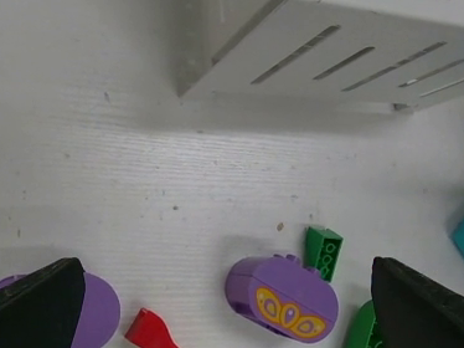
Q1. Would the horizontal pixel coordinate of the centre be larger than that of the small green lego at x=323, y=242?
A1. no

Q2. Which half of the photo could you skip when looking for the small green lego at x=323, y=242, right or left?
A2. left

